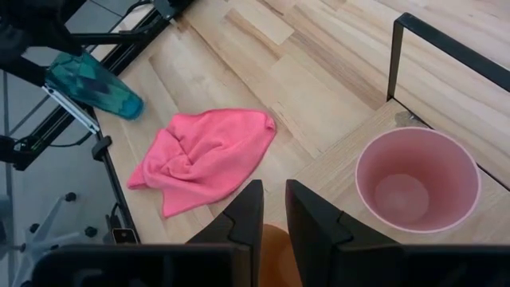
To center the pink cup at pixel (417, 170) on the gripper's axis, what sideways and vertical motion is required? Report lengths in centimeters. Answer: right by 16.1 cm and down by 6.3 cm
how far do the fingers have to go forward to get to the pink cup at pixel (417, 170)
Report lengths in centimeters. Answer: 14.8 cm
